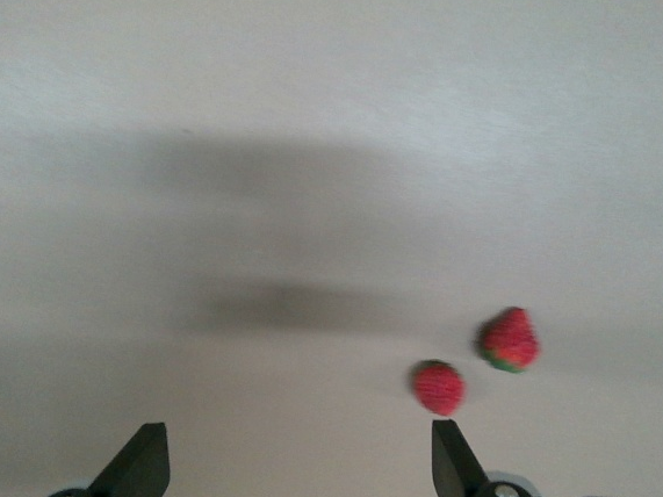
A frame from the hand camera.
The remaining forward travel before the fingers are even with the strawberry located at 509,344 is 3.9 in.
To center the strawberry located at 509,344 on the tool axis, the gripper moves 4.6 in right and 0.1 in up.
